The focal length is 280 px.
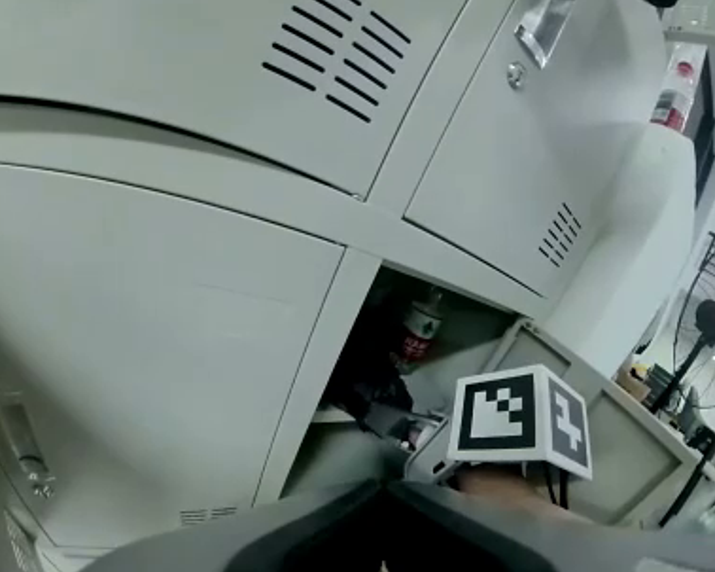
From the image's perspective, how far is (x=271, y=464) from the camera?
0.801 ft

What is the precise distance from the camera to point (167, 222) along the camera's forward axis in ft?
0.450

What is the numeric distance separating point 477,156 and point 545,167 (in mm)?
89

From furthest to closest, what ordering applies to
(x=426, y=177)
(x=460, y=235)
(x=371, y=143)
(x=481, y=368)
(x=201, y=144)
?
(x=481, y=368)
(x=460, y=235)
(x=426, y=177)
(x=371, y=143)
(x=201, y=144)

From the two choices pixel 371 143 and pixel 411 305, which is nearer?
pixel 371 143

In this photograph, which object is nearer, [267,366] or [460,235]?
[267,366]

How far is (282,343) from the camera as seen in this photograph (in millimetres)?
196

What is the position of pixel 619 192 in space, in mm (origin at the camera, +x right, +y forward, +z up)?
(342, 300, 145)

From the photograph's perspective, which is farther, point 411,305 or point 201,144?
point 411,305

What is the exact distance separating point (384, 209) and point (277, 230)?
0.228 ft

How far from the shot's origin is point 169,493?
0.202 metres

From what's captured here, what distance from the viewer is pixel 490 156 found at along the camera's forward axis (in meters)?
0.202

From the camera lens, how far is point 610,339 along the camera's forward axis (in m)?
0.397

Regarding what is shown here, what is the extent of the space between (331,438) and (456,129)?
0.566m

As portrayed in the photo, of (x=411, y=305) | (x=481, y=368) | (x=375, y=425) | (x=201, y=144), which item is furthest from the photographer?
(x=411, y=305)

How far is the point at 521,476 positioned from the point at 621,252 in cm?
34.6

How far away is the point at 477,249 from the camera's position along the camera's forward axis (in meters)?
0.237

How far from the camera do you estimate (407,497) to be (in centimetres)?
7.7

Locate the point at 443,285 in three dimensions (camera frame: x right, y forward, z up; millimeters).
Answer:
(78, 255, 2)

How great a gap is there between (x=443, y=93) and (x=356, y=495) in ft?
0.718

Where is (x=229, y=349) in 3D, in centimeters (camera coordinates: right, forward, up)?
(-8.6, 18.0, -4.0)

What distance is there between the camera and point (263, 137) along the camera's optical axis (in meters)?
0.139

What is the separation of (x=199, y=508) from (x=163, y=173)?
1.025 feet
